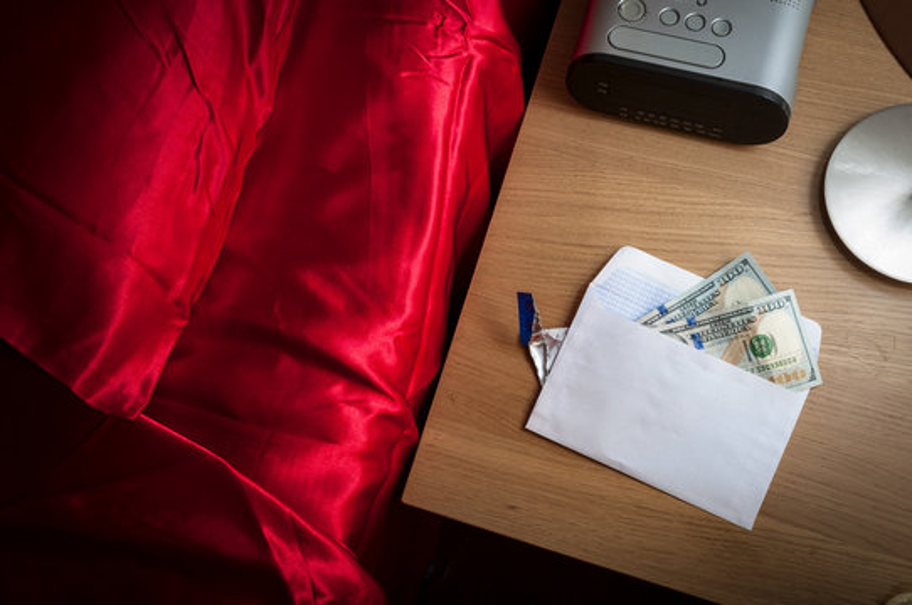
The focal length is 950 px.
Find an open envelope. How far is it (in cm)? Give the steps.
Position in the image: (665, 404)
Edge pixels: (564, 343), (773, 474)
Size in the image = sqrt((773 - 564)^2 + (474 - 343)^2) = 247 px
Physical size ≈ 16.2 cm
Distance from the camera = focal length * physical size / size in the image = 950 * 16.2 / 247 = 62.3 cm
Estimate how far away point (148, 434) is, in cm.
57.7
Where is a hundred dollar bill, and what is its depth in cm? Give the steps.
Position in the image: (756, 340)
Edge pixels: (657, 326), (813, 357)
Size in the image = sqrt((813 - 657)^2 + (357 - 326)^2) = 159 px
Physical size ≈ 10.6 cm
Distance from the camera = focal length * physical size / size in the image = 950 * 10.6 / 159 = 63.3 cm
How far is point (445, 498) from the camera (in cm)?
61.7
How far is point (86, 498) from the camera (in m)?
0.57
